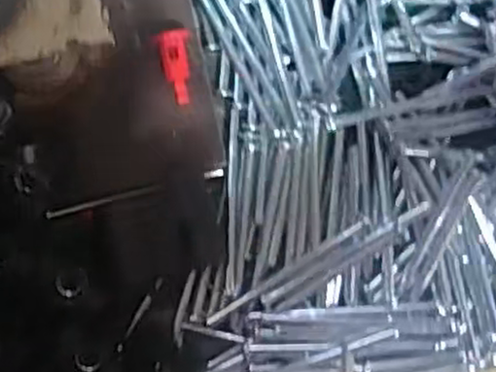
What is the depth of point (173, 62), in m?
0.384
